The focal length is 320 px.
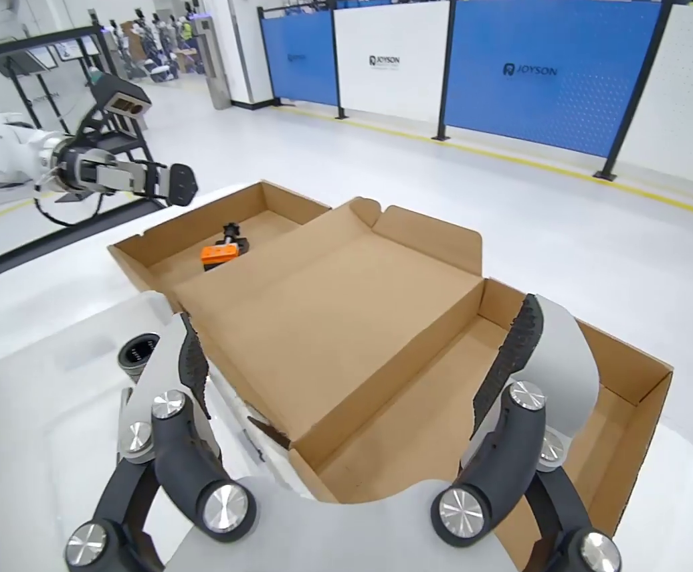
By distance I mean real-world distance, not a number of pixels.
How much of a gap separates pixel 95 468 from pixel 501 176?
2.743 metres

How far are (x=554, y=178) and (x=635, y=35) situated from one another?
1008 millimetres

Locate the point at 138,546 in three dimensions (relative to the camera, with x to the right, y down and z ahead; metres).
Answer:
(-0.046, 0.057, 0.067)

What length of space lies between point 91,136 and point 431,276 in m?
0.498

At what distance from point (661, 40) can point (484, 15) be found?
1255 millimetres

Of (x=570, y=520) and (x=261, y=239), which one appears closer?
(x=570, y=520)

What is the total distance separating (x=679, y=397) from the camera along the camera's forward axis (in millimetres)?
1034

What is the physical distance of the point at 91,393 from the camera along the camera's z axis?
392mm

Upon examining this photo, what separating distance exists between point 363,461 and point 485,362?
0.190 m

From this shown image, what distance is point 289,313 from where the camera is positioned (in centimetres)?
40.3

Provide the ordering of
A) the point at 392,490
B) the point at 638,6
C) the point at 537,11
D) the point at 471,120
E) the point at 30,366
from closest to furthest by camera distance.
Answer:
the point at 392,490, the point at 30,366, the point at 638,6, the point at 537,11, the point at 471,120

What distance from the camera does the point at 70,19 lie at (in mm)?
4207

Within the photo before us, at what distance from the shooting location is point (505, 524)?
10.46 inches

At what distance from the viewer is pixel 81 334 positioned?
35.9 centimetres

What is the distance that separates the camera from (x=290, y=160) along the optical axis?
2.989 m

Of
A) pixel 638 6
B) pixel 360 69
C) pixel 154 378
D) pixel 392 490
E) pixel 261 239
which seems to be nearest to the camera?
pixel 154 378

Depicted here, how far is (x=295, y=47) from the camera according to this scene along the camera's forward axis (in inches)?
156.23

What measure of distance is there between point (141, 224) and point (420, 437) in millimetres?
723

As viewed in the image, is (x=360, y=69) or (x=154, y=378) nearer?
(x=154, y=378)

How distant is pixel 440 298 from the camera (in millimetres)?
397

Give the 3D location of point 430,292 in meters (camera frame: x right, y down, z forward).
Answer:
(0.099, 0.011, 0.409)

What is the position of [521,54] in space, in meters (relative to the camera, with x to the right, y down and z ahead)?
(1.341, -1.800, 2.426)

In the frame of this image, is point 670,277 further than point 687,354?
Yes
